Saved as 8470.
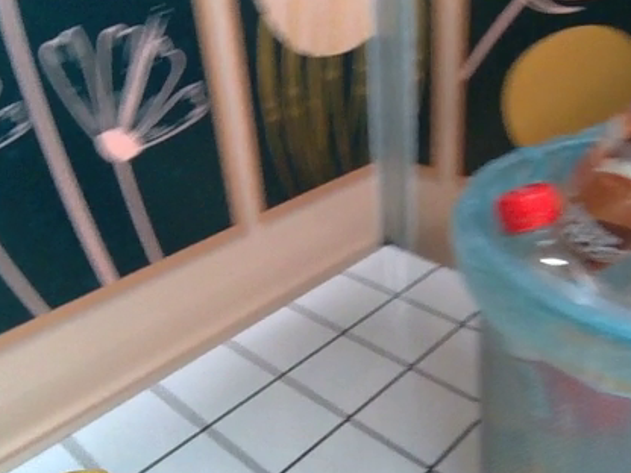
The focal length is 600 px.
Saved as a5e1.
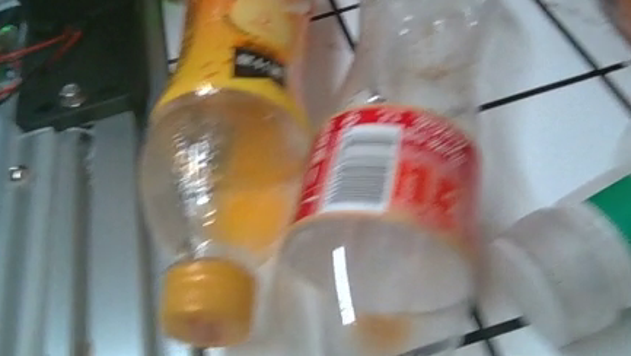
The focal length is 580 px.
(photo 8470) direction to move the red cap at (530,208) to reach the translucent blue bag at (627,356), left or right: right
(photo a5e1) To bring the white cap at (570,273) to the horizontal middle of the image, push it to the left.
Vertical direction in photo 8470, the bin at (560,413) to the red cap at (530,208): up.
